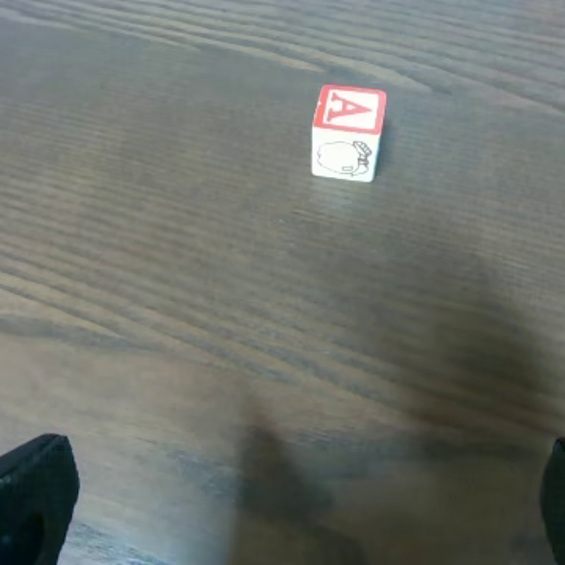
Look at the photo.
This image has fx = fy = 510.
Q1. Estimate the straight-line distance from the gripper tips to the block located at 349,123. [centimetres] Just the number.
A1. 17

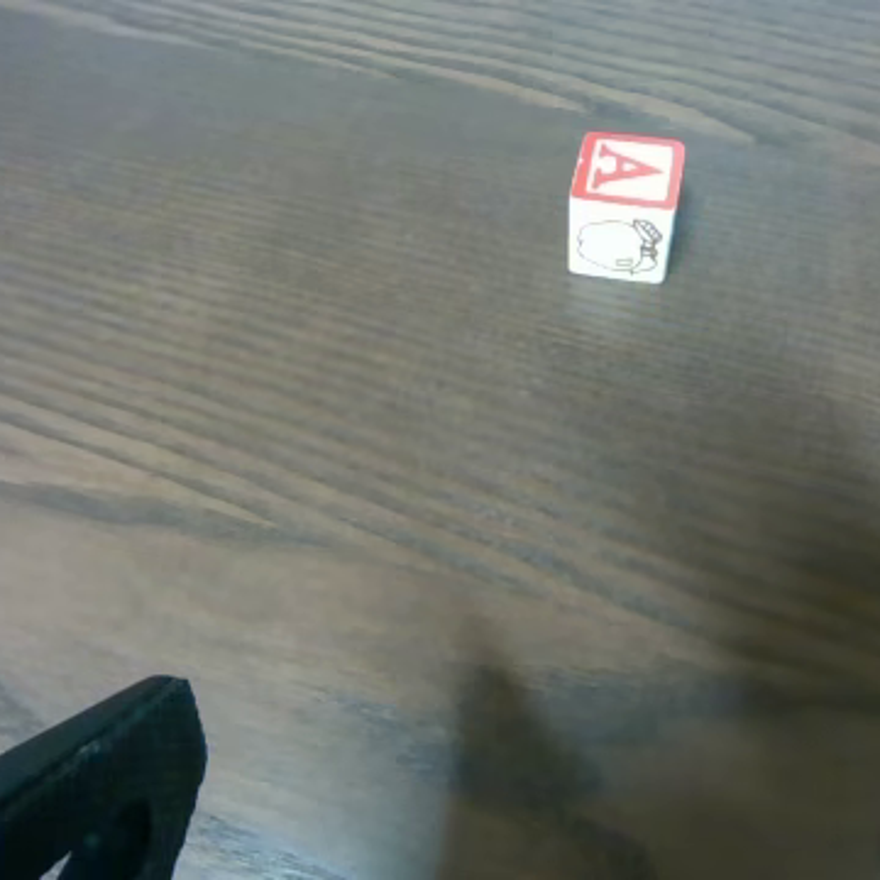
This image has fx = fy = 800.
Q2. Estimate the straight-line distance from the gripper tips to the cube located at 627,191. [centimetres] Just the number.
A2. 17

